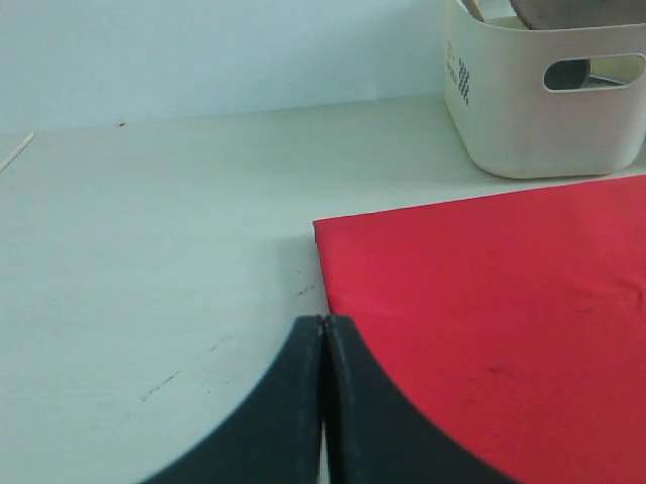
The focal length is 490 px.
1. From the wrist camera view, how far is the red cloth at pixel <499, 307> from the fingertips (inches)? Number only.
9.9
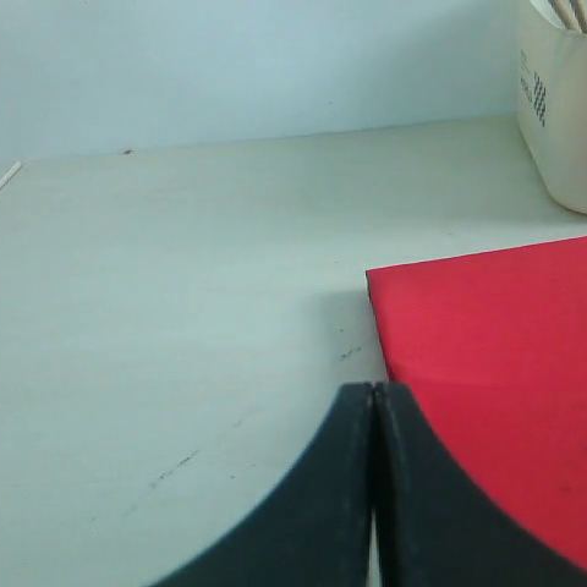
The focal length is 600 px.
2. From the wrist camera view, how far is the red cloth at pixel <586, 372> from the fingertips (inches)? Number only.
9.7
